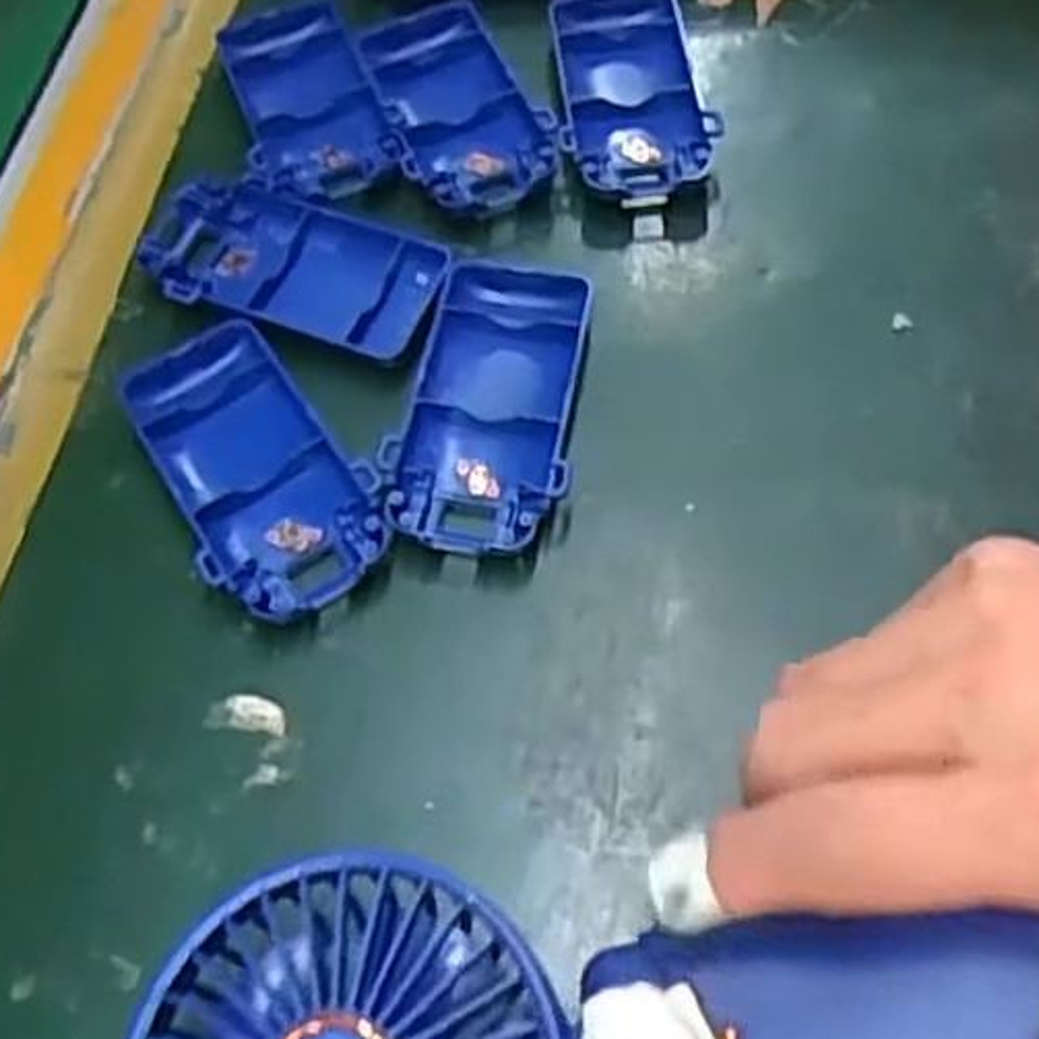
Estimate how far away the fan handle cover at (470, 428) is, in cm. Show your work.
Endpoints: (510, 266), (463, 558)
Real span ≈ 8.5 cm
Apparent span = √((510 − 463)² + (558 − 266)²) = 296 px
Focal length ≈ 1290 px
Depth = focal length × real span / apparent span = 1290 × 8.5 / 296 = 37.0 cm
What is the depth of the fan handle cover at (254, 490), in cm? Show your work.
Endpoints: (183, 343), (326, 608)
Real span ≈ 8.5 cm
Apparent span = √((326 − 183)² + (608 − 343)²) = 301 px
Depth = focal length × real span / apparent span = 1290 × 8.5 / 301 = 36.4 cm
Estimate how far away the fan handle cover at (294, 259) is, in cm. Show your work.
Endpoints: (155, 219), (430, 310)
Real span ≈ 9.0 cm
Apparent span = √((430 − 155)² + (310 − 219)²) = 290 px
Depth = focal length × real span / apparent span = 1290 × 9.0 / 290 = 40.0 cm
